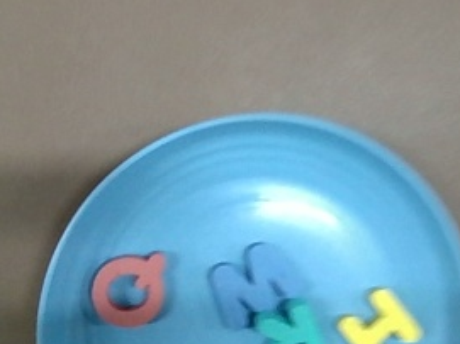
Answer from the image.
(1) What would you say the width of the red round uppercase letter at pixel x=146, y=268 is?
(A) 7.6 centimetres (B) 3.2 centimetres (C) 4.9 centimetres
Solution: B
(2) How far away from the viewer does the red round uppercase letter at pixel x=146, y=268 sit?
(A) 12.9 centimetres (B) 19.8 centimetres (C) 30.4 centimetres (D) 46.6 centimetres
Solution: C
